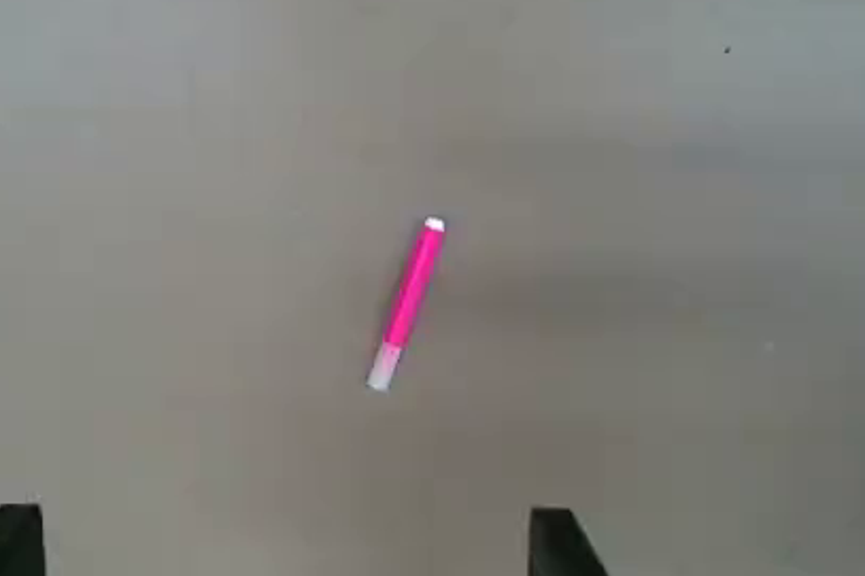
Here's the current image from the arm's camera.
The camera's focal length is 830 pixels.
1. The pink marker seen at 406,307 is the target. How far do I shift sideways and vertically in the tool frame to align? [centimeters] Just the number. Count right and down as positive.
[5.2, 4.5]
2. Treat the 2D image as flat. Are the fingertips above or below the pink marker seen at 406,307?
below
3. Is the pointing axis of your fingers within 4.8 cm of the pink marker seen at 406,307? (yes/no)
no
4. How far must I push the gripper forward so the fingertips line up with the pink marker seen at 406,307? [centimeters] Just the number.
43.9
